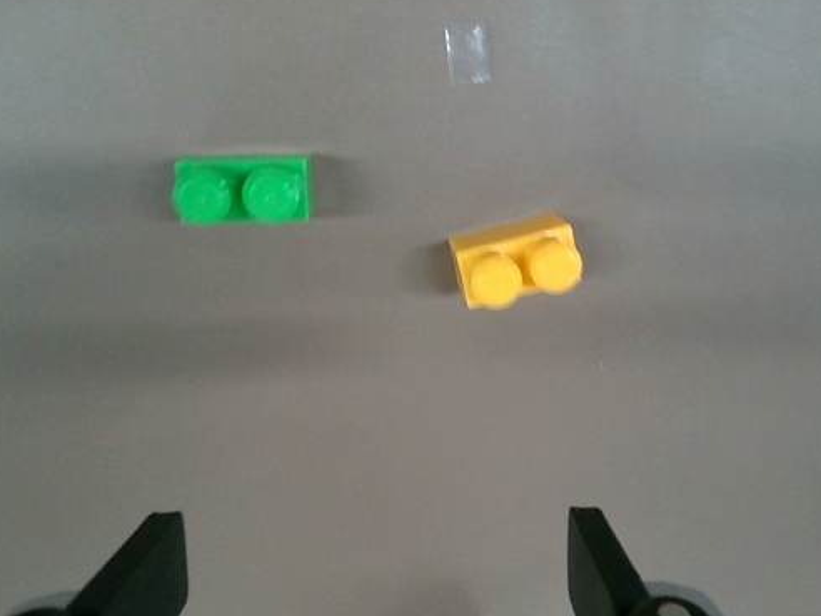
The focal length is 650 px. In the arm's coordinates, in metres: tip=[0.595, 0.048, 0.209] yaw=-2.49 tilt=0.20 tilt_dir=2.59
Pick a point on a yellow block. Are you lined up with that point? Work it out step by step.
Yellow block: at (524, 257)
Spot straight below the gripper: (374, 284)
Error right in the image ≈ 0.079 m
Error up in the image ≈ 0.021 m
Image right, in the arm's axes = (cos(yaw), sin(yaw)) = (cos(-2.49), sin(-2.49)) = (-0.795, -0.606)
Image up, in the arm's axes = (-sin(yaw), cos(yaw)) = (0.606, -0.795)
Move = error right × image right + error up × image up = 0.079 × (-0.795, -0.606) + 0.021 × (0.606, -0.795) = (-0.050, -0.065) m
New position = tip + move = (0.595, 0.048) + (-0.050, -0.065) = (0.545, -0.017) m
Distance to move = √((-0.050)² + (-0.065)²) = 0.082 m
Lined up (within 0.02 m)? 0.082 ≥ 0.02, so no
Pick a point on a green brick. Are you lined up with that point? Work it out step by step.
Green brick: at (227, 187)
Spot straight below the gripper: (374, 284)
Error right in the image ≈ -0.066 m
Error up in the image ≈ 0.065 m
Image right, in the arm's axes = (cos(yaw), sin(yaw)) = (cos(-2.49), sin(-2.49)) = (-0.795, -0.606)
Image up, in the arm's axes = (-sin(yaw), cos(yaw)) = (0.606, -0.795)
Move = error right × image right + error up × image up = -0.066 × (-0.795, -0.606) + 0.065 × (0.606, -0.795) = (0.092, -0.012) m
New position = tip + move = (0.595, 0.048) + (0.092, -0.012) = (0.687, 0.036) m
Distance to move = √(0.092² + (-0.012)²) = 0.093 m
Lined up (within 0.02 m)? 0.093 ≥ 0.02, so no
